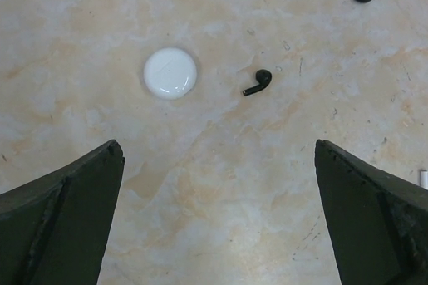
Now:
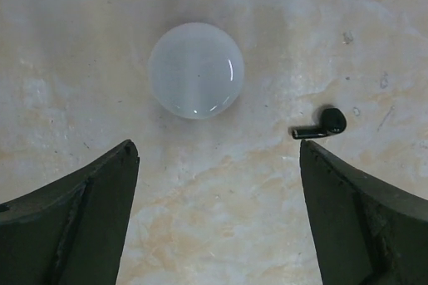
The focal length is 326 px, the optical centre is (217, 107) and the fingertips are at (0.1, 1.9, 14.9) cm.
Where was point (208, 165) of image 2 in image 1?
[199, 131]
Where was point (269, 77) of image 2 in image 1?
[215, 67]
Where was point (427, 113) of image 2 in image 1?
[327, 54]
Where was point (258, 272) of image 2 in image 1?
[268, 204]
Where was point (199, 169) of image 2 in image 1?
[195, 134]
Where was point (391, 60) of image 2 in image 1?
[284, 33]
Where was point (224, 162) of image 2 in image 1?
[209, 125]
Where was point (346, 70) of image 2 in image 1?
[259, 48]
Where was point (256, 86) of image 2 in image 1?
[209, 74]
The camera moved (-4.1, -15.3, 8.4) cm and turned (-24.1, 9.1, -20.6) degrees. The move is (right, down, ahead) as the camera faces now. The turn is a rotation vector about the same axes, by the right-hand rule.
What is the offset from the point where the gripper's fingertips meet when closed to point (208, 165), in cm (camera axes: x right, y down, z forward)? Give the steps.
In image 1: (199, 131)
Lens distortion: small
With the camera's turn undone = (199, 131) rotated by (24.1, -9.1, 20.6) degrees = (162, -28)
Shift in y = -28 - 165 = -193 px
Pixels from centre = -28 - 107 = -135 px
Depth = (focal length × move down - pixels from centre × move ahead) / shift = (326 × (-15.3) - (-135) × 8.4) / (-193) = (-4987.8 - (-1134)) / (-193) = -3853.8 / (-193) = 20.0 cm
Right of the camera = (x - centre x) × depth / focal length = (208 - 217) × 20.0 / 326 = -0.6 cm
Down from the camera = (y - centre y) × depth / focal length = (165 - 107) × 20.0 / 326 = 3.6 cm
From the fingertips = (right, down, depth) - fingertips = (-0.6, 3.6, 20.0) - (0.1, 1.9, 14.9) = (-0.7, 1.7, 5.1) cm
Between the fingers? no
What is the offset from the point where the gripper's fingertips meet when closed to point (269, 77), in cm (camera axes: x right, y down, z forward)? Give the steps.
In image 1: (215, 67)
Lens distortion: small
With the camera's turn undone = (215, 67) rotated by (24.1, -9.1, 20.6) degrees = (203, -96)
Shift in y = -96 - 77 = -173 px
Pixels from centre = -96 - 107 = -203 px
Depth = (focal length × move down - pixels from centre × move ahead) / shift = (326 × (-15.3) - (-203) × 8.4) / (-173) = (-4987.8 - (-1705.2)) / (-173) = -3282.6 / (-173) = 19.0 cm
Right of the camera = (x - centre x) × depth / focal length = (269 - 217) × 19.0 / 326 = 3.0 cm
Down from the camera = (y - centre y) × depth / focal length = (77 - 107) × 19.0 / 326 = -1.7 cm
From the fingertips = (right, down, depth) - fingertips = (3.0, -1.7, 19.0) - (0.1, 1.9, 14.9) = (2.9, -3.6, 4.1) cm
Between the fingers? no
